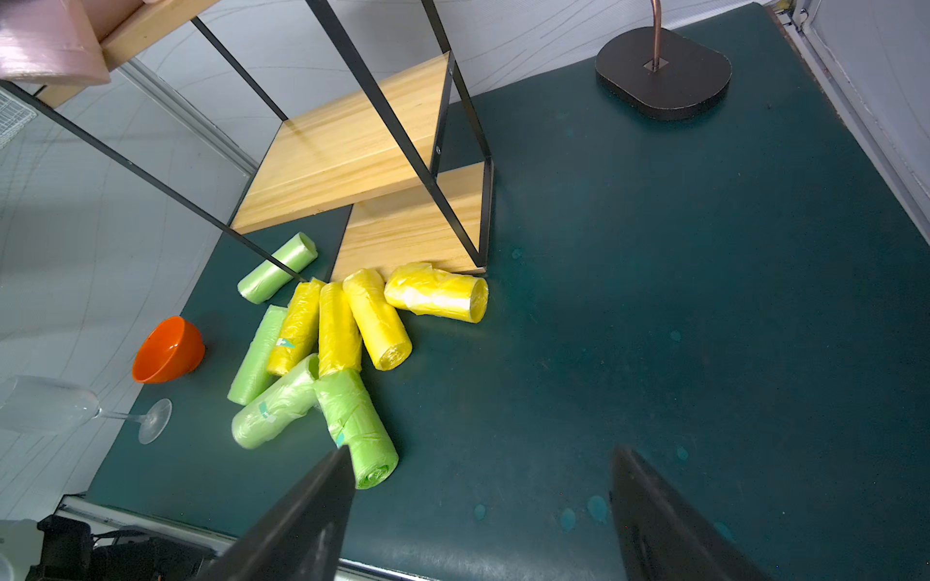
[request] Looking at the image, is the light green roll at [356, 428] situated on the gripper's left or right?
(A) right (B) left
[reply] B
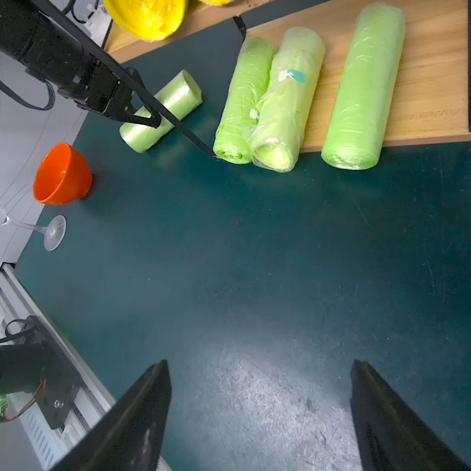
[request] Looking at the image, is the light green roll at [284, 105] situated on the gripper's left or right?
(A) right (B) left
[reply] A
